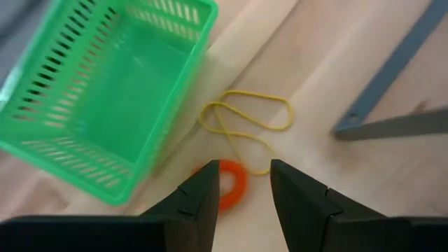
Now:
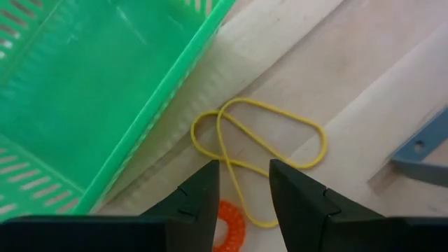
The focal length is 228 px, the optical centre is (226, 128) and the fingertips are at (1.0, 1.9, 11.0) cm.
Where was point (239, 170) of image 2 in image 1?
[236, 138]
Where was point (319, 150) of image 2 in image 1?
[288, 117]
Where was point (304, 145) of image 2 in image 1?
[277, 115]
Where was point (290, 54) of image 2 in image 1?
[259, 57]
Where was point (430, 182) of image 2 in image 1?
[367, 138]
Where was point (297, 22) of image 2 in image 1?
[259, 34]
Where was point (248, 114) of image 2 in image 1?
[237, 100]
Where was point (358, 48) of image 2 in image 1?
[305, 44]
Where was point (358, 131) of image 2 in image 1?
[314, 100]
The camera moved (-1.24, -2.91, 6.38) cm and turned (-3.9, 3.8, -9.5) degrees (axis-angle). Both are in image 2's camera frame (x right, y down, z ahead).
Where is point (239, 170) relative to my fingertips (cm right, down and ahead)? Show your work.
In image 1: (236, 138)
Lens distortion: small
Without the rotation = (236, 138) rotated by (3.9, -3.8, 9.5) degrees = (220, 123)
Shift in y = 123 − 170 = -47 px
Pixels from centre = 123 − 128 = -5 px
Depth = (focal length × move down − pixels from centre × move ahead) / shift = (228 × (-2.91) − (-5) × 6.38) / (-47) = (-663.48 − (-31.9)) / (-47) = -631.58 / (-47) = 13.4 cm
Right of the camera = (x − centre x) × depth / focal length = (239 − 226) × 13.4 / 228 = 0.8 cm
Down from the camera = (y − centre y) × depth / focal length = (170 − 128) × 13.4 / 228 = 2.5 cm
Offset = (right, down, depth) − fingertips = (0.8, 2.5, 13.4) − (1.0, 1.9, 11.0) = (-0.2, 0.6, 2.4) cm
Between the fingers? no
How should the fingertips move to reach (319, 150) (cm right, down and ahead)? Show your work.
In image 1: (288, 117)
Lens distortion: small
Without the rotation = (288, 117) rotated by (3.9, -3.8, 9.5) degrees = (275, 111)
Shift in x = 275 − 319 = -44 px
Pixels from centre = 275 − 226 = 49 px
Depth = (focal length × move right − pixels from centre × move ahead) / shift = (228 × (-1.24) − 49 × 6.38) / (-44) = (-282.72 − 312.62) / (-44) = -595.34 / (-44) = 13.5 cm
Right of the camera = (x − centre x) × depth / focal length = (319 − 226) × 13.5 / 228 = 5.5 cm
Down from the camera = (y − centre y) × depth / focal length = (150 − 128) × 13.5 / 228 = 1.3 cm
Offset = (right, down, depth) − fingertips = (5.5, 1.3, 13.5) − (1.0, 1.9, 11.0) = (4.5, -0.6, 2.5) cm
Between the fingers? no
